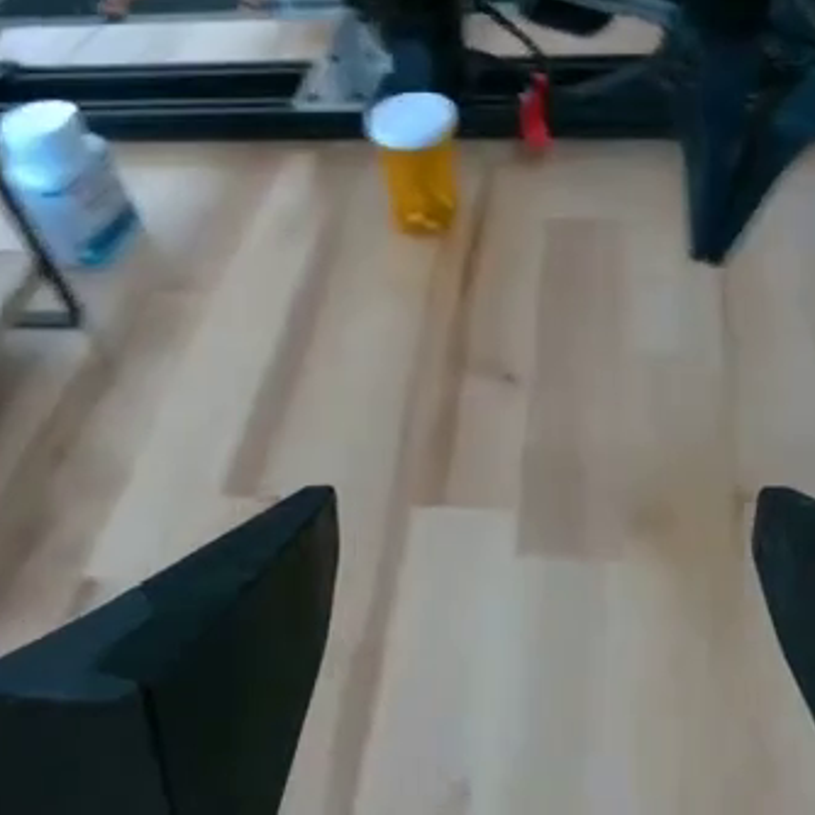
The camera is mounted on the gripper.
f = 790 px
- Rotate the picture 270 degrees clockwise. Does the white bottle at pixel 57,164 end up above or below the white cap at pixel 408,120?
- Below
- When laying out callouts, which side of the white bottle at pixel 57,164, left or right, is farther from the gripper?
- Left
